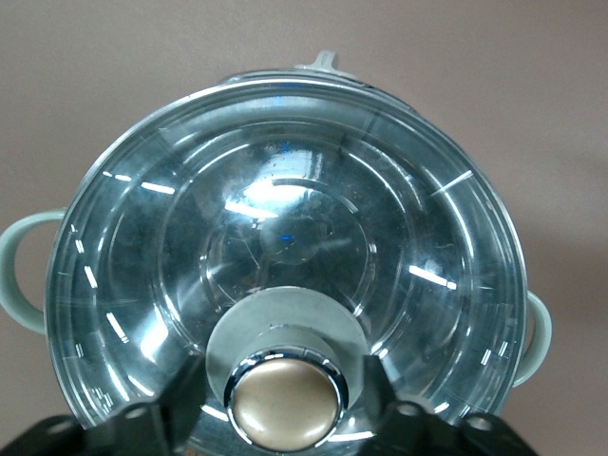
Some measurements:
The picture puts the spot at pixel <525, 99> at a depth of 30.1 cm.
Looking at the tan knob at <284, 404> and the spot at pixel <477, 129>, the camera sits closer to the tan knob at <284, 404>.
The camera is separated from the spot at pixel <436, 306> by 20.1 cm.
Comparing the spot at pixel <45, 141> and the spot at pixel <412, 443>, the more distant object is the spot at pixel <45, 141>.
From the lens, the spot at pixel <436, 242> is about 19.2 cm away.
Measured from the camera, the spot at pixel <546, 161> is 31.3 cm away.
